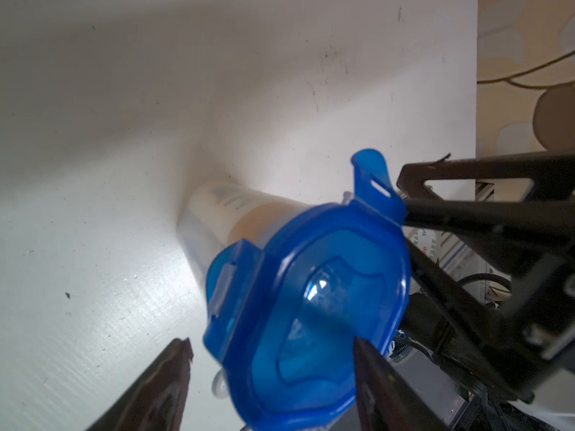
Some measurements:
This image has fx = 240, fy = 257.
In this picture, how far from the camera is the glossy blue lid at pixel x=306, y=298?
about 8.6 centimeters

hey which is further back, the spot at pixel x=102, y=327 or the spot at pixel x=351, y=332
the spot at pixel x=102, y=327

Depth reading at the spot at pixel x=189, y=23?
about 16.2 centimeters

distance camera the spot at pixel x=263, y=381
about 8.3 centimeters

